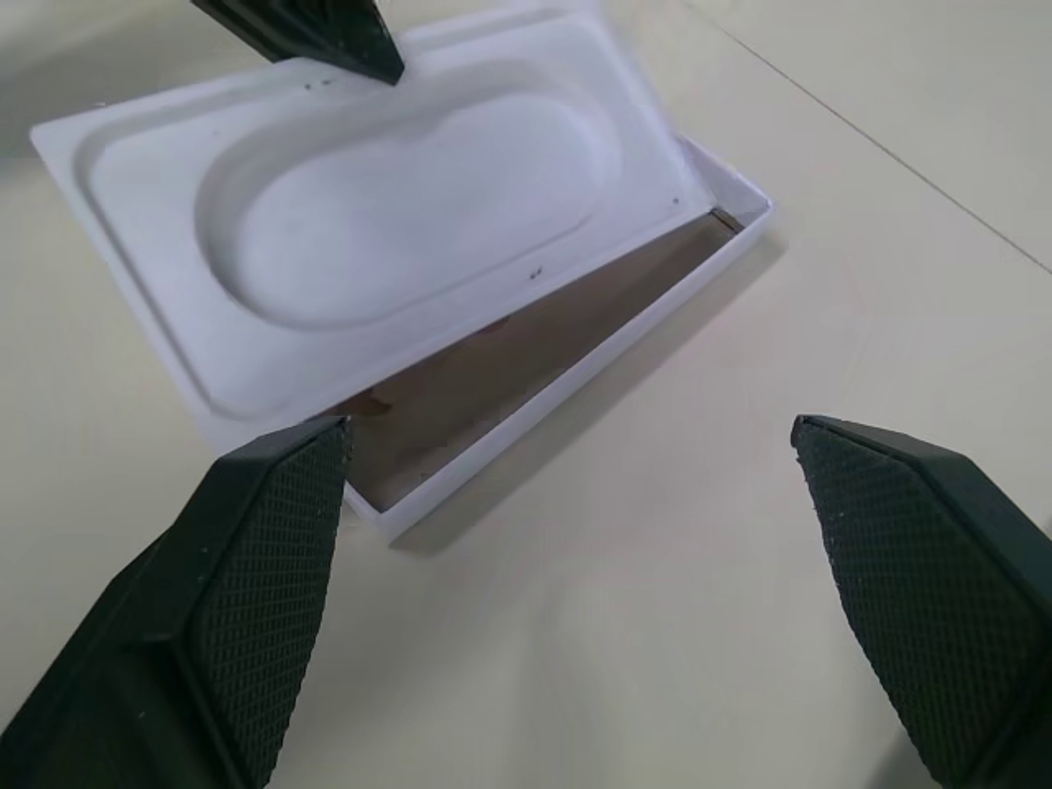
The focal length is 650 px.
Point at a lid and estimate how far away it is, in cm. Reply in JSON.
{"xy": [308, 226], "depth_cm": 15.0}
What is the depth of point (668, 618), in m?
0.159
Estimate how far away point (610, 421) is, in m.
0.183
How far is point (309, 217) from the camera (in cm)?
15.0
